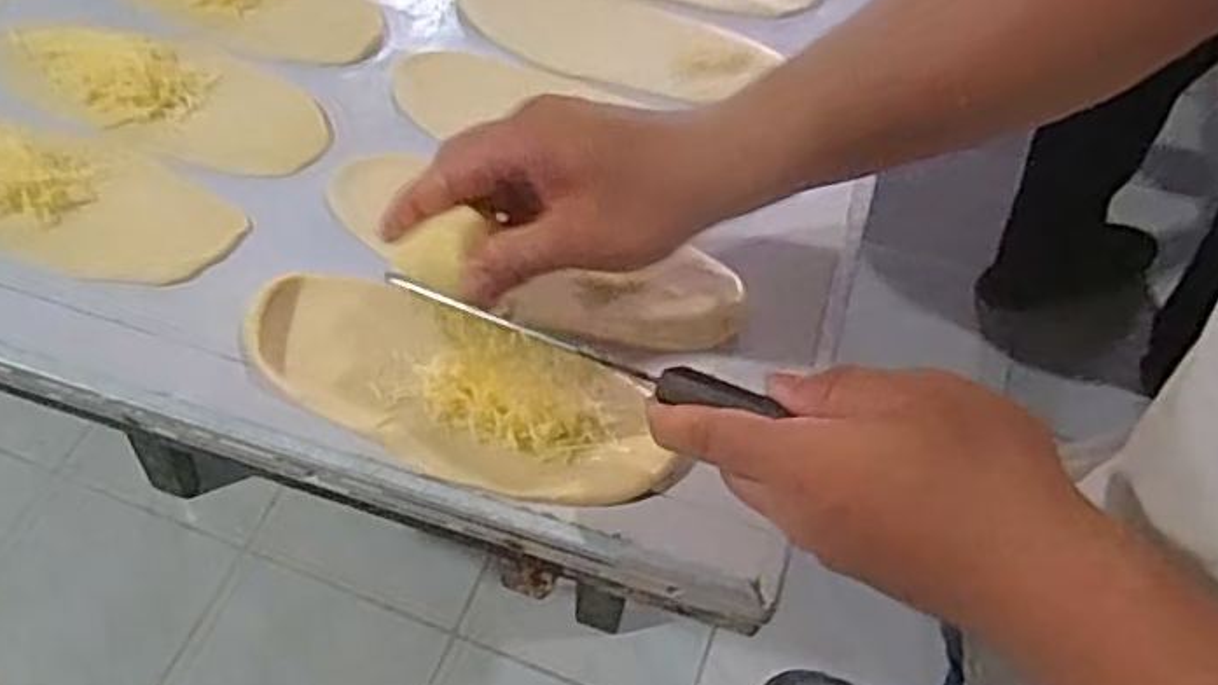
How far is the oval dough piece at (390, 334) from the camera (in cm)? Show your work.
Endpoints: (249, 314), (677, 482)
Physical size ≈ 21.2 cm
Size in the image = √((677 - 249)² + (482 - 314)²) = 460 px
Focal length ≈ 980 px
Depth = focal length · physical size / size in the image = 980 · 21.2 / 460 = 45.2 cm
